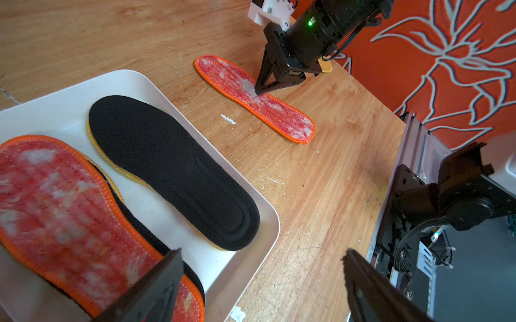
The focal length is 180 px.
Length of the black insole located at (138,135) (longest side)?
about 23.5 cm

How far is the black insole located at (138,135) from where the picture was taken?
about 21.2 cm

